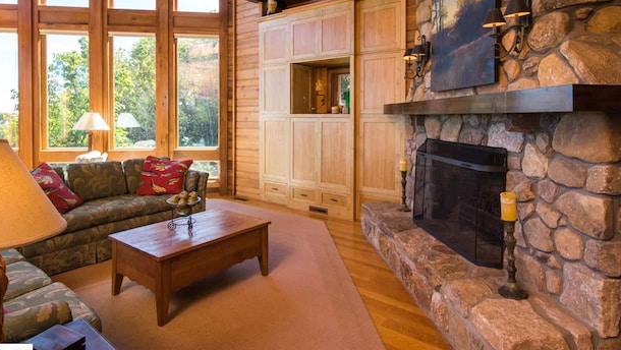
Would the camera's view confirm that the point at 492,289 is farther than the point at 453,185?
No

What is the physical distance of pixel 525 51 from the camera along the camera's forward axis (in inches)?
90.9

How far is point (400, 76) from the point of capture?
4.58m

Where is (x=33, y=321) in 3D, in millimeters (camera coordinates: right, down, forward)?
(-1052, 554, 1493)

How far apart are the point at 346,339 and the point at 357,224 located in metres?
2.63

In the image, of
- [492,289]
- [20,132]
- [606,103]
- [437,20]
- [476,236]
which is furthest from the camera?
[20,132]

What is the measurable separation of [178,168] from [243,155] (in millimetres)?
2210

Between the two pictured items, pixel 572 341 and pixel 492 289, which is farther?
pixel 492 289

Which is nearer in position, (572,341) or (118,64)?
(572,341)

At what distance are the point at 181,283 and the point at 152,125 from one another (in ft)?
15.1

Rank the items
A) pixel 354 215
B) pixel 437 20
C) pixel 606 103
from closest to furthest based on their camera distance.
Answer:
1. pixel 606 103
2. pixel 437 20
3. pixel 354 215

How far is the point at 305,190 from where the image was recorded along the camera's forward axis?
5.62m

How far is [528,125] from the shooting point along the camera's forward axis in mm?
2185

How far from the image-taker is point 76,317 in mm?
1718

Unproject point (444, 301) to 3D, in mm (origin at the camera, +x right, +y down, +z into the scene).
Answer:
(807, 764, 2366)

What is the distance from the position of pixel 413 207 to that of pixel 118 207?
9.33 ft

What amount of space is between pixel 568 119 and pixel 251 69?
511cm

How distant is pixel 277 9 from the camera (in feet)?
19.7

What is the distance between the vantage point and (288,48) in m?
5.62

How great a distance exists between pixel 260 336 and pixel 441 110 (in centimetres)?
200

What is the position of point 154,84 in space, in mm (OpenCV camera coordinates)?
(-2587, -1492, 6521)

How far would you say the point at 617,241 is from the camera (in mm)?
1814

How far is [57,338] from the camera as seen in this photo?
4.10 ft
